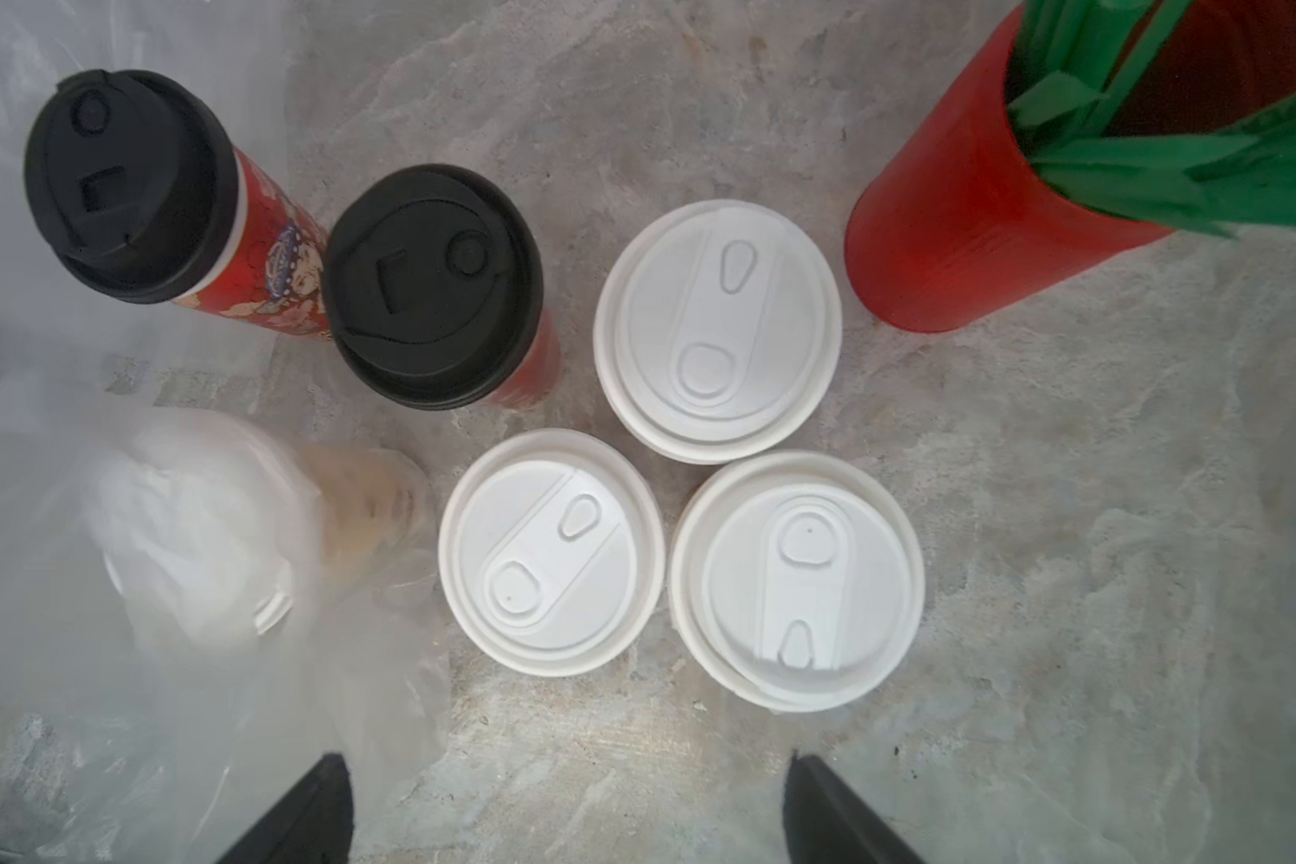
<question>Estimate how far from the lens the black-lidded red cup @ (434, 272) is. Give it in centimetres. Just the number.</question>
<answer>20.4</answer>
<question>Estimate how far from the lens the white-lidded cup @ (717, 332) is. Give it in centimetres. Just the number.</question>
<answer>19.1</answer>
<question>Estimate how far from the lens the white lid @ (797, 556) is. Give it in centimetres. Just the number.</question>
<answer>18.6</answer>
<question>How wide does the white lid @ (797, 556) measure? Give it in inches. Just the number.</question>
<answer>3.4</answer>
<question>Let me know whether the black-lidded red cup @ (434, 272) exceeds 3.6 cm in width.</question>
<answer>yes</answer>
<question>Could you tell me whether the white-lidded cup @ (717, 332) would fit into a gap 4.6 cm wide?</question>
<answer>no</answer>
